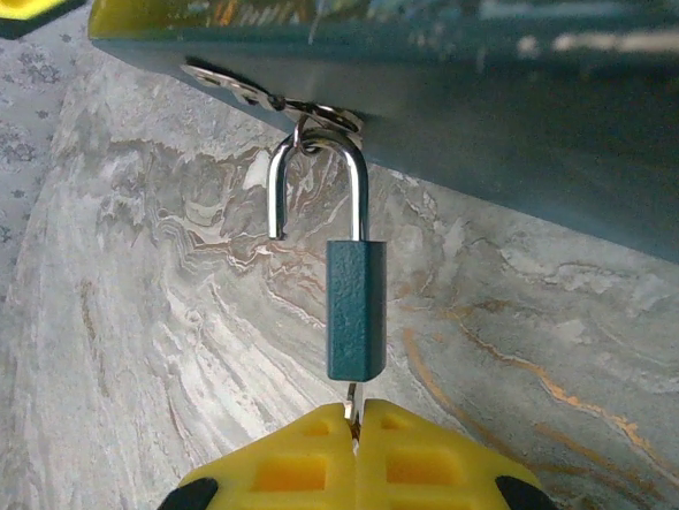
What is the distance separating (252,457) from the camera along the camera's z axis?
7.1 centimetres

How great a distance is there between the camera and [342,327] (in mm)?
81

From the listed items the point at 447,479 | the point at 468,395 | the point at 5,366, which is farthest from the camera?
the point at 5,366

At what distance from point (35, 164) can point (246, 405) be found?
24.48 inches

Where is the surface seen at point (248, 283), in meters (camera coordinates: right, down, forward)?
(-0.035, 0.011, 0.176)

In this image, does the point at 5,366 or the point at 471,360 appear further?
the point at 5,366

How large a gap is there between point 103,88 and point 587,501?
0.498 meters

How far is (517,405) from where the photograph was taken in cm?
9.1

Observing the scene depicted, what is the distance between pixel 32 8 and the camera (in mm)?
128

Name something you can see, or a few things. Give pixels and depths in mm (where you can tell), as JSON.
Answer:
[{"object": "wire ring", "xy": [300, 130]}, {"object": "worktop", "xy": [144, 328], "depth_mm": 239}, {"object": "thin bright shackle", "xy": [359, 189], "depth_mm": 84}, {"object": "painted tin", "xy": [523, 85]}]

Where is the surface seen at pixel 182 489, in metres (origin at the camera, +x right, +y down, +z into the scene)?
(-0.022, 0.033, 0.063)

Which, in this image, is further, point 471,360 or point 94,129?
point 94,129

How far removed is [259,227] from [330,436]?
115mm

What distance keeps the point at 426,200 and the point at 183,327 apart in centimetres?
13.6

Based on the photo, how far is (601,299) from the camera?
0.085 m

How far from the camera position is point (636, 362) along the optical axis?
0.078 metres

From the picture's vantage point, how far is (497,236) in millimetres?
104

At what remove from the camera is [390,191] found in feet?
0.433
